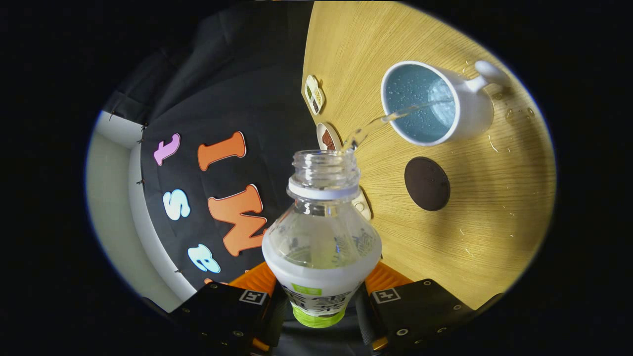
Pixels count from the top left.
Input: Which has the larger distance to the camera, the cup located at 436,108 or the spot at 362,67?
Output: I'd go with the spot at 362,67.
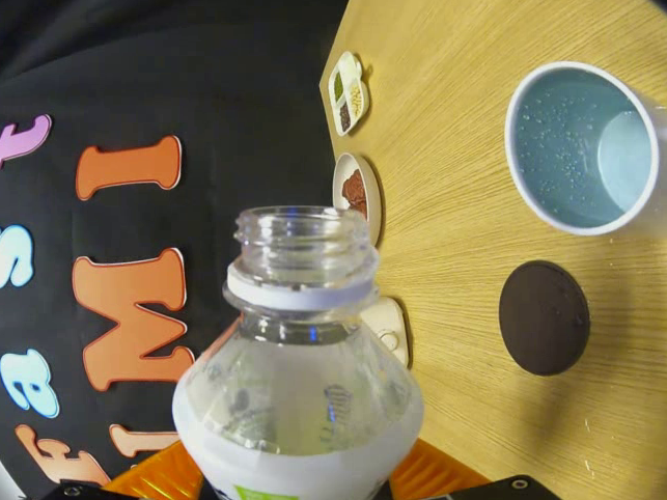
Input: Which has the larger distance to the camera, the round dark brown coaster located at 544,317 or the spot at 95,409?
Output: I'd go with the spot at 95,409.
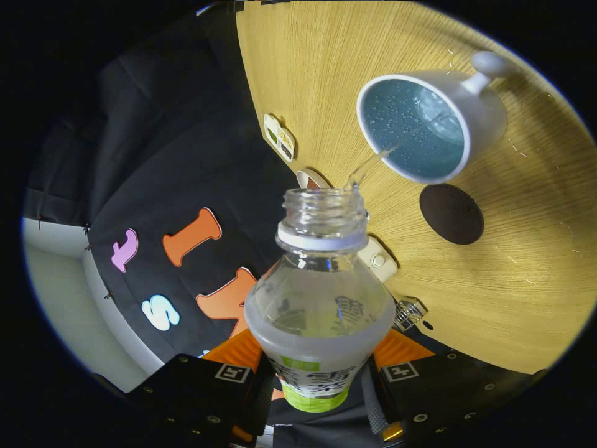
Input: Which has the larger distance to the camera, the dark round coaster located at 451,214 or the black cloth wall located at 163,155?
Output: I'd go with the black cloth wall.
